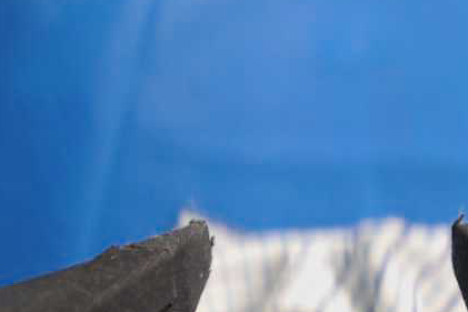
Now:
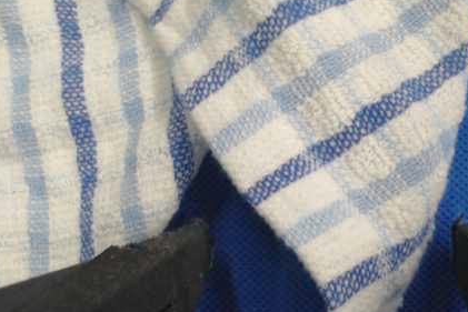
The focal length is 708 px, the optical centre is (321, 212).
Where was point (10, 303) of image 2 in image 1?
on the gripper
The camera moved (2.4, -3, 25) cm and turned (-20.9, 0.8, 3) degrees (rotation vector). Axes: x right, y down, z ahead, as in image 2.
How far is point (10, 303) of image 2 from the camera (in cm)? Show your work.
In image 1: it moves with the camera, so can't triangulate
Depth by eye ≈ 10.5 cm
